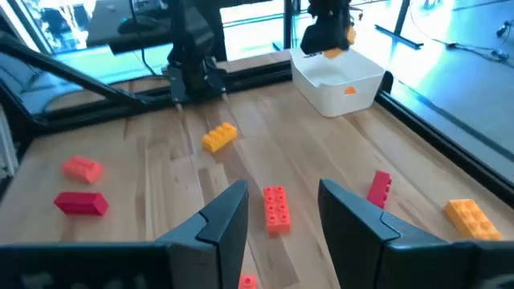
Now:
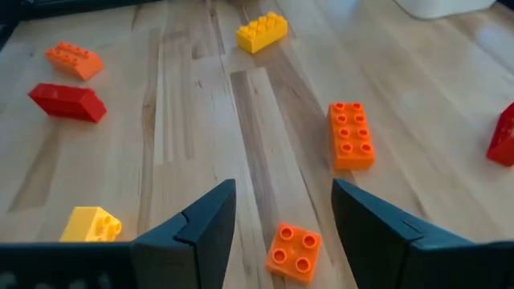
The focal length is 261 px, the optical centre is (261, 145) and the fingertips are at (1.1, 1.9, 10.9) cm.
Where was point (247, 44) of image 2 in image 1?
[209, 147]
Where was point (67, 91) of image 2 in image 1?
[82, 197]
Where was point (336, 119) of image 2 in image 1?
[266, 199]
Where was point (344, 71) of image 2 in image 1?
[275, 161]
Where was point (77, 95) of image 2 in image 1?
[90, 198]
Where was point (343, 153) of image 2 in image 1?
[270, 222]
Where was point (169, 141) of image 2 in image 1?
[156, 224]
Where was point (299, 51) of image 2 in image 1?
[246, 148]
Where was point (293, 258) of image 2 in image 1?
out of view
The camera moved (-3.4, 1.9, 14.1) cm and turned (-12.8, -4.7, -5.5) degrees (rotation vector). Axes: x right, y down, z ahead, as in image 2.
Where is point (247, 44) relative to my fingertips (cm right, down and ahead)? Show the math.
In image 1: (209, 147)
Lens distortion: small
Without the rotation = (209, 147) rotated by (12.8, 4.7, 5.5) degrees = (233, 84)
Disparity in y = 84 − 44 = 40 px
Pixels from centre = 84 − 145 = -61 px
Depth = (focal length × move down − pixels from centre × move ahead) / disparity = (261 × 1.9 − (-61) × 14.1) / 40 = (495.9 − (-860.1)) / 40 = 1356 / 40 = 33.9 cm
Right of the camera = (x − centre x) × depth / focal length = (247 − 261) × 33.9 / 261 = -1.8 cm
Down from the camera = (y − centre y) × depth / focal length = (44 − 145) × 33.9 / 261 = -13.1 cm
Offset = (right, down, depth) − fingertips = (-1.8, -13.1, 33.9) − (1.1, 1.9, 10.9) = (-2.9, -15.0, 23.0) cm
Would the fingertips close on that exact spot? no
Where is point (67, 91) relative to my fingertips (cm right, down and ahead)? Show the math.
In image 1: (82, 197)
Lens distortion: small
Without the rotation = (82, 197) rotated by (12.8, 4.7, 5.5) degrees = (113, 122)
Disparity in x = 113 − 67 = 46 px
Pixels from centre = 113 − 261 = -148 px
Depth = (focal length × move right − pixels from centre × move ahead) / disparity = (261 × (-3.4) − (-148) × 14.1) / 46 = (-887.4 − (-2086.8)) / 46 = 1199.4 / 46 = 26.1 cm
Right of the camera ≈ -19.8 cm
Down from the camera ≈ -5.4 cm
Offset = (right, down, depth) − fingertips = (-19.8, -5.4, 26.1) − (1.1, 1.9, 10.9) = (-20.9, -7.3, 15.2) cm
Would the fingertips close on that exact spot? no
